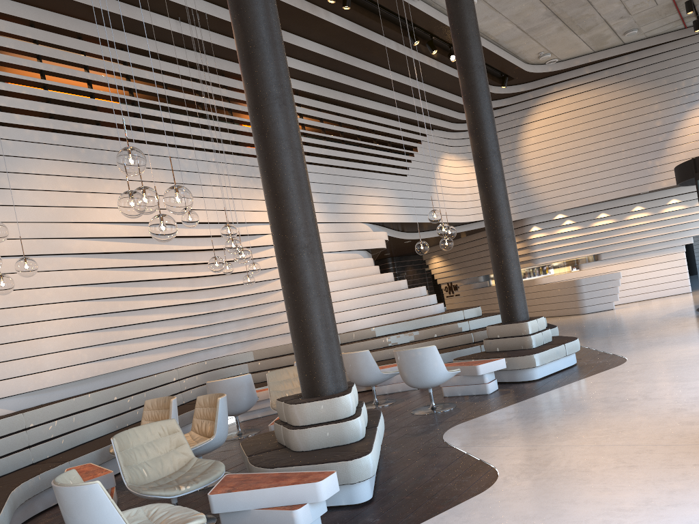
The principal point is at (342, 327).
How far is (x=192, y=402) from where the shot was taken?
28.8 feet

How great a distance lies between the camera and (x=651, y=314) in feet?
40.6

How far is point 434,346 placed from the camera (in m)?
6.62

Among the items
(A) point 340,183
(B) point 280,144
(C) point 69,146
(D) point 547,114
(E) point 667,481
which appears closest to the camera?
(E) point 667,481

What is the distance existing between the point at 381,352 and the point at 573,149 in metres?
8.84

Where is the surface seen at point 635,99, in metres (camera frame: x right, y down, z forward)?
(6.99, -5.43, 14.33)

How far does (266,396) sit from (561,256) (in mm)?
10668

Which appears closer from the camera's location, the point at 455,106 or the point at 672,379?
the point at 672,379

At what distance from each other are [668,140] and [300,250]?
513 inches

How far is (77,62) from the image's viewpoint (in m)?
7.34

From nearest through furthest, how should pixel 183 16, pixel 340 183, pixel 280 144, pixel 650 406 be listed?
pixel 280 144
pixel 650 406
pixel 183 16
pixel 340 183

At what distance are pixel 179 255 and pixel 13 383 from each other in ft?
9.55

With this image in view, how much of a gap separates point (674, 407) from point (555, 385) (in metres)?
1.95

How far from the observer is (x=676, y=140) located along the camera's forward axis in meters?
14.1

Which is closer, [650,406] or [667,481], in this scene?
[667,481]

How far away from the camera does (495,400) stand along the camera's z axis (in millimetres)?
6833

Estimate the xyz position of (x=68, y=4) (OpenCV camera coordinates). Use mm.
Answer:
(-3196, -3767, 7023)

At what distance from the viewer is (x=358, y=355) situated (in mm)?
7634

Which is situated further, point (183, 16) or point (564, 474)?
point (183, 16)

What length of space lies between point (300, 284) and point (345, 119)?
811cm

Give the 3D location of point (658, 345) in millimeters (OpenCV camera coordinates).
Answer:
(4428, 259, 8436)

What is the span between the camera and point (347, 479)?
13.3 ft

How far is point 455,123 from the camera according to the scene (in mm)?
15413
